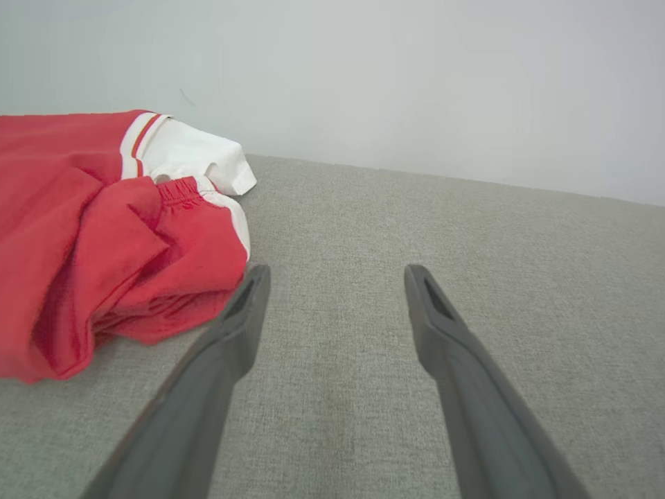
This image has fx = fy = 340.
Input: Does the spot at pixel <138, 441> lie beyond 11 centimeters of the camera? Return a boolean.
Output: False
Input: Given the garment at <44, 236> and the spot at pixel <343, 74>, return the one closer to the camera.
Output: The garment at <44, 236>
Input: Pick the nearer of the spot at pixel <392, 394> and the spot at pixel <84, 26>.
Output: The spot at pixel <392, 394>
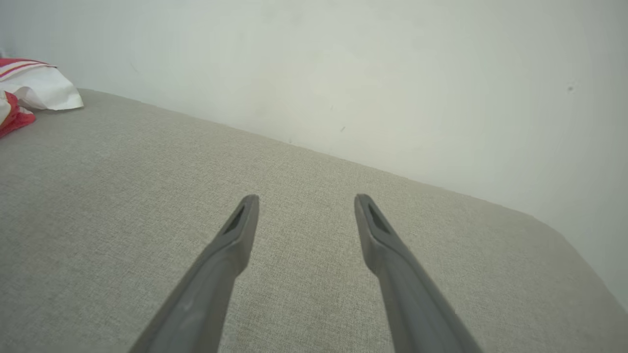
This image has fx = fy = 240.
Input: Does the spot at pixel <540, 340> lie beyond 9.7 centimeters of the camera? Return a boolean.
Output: True
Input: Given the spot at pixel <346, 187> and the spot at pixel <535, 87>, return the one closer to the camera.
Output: The spot at pixel <346, 187>
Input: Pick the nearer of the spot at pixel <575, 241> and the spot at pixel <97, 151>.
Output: The spot at pixel <97, 151>
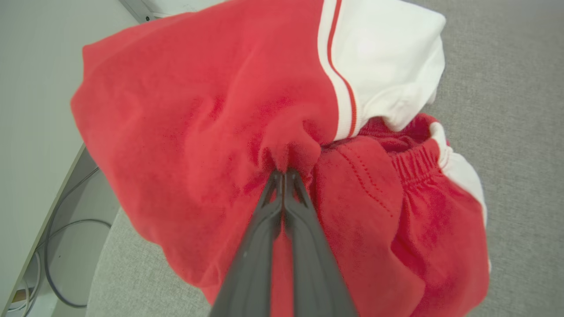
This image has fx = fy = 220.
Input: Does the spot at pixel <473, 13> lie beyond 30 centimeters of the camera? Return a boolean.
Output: False
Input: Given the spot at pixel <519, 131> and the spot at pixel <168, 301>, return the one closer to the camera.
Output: The spot at pixel <519, 131>
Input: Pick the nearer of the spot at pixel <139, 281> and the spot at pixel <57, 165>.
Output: The spot at pixel <139, 281>
